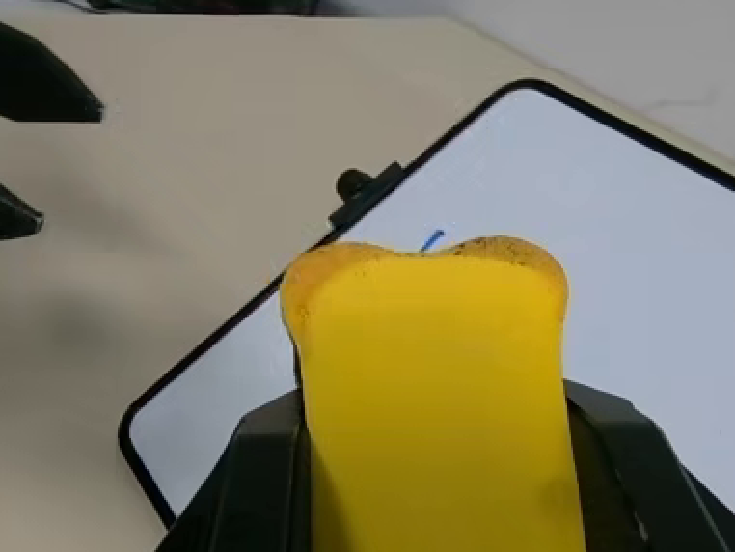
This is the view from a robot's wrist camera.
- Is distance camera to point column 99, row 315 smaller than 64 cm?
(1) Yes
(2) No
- (1) Yes
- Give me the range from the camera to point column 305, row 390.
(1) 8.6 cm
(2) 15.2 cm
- (1) 8.6 cm
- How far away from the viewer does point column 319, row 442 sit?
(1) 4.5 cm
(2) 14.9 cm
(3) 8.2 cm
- (3) 8.2 cm
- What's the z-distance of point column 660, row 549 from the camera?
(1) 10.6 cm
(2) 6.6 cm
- (2) 6.6 cm
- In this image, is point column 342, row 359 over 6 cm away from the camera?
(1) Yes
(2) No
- (1) Yes
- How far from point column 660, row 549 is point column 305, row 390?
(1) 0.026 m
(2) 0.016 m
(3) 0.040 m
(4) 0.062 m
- (3) 0.040 m
